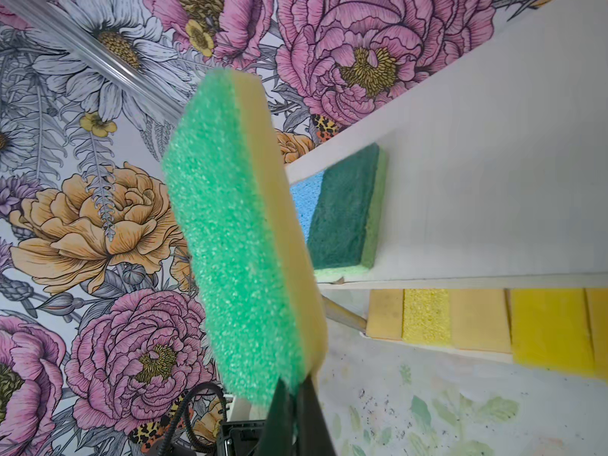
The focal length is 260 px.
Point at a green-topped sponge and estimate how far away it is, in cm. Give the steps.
Pixel: (222, 163)
Opposite edges: (200, 84), (280, 377)
Span in the image = sqrt((280 - 200)^2 + (377 - 84)^2) = 304 px
Actual span ≈ 10.5 cm
Distance from the camera = focal length * actual span / span in the image = 260 * 10.5 / 304 = 9.0 cm
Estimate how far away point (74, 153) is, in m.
0.590
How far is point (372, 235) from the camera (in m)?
0.213
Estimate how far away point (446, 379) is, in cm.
43.3
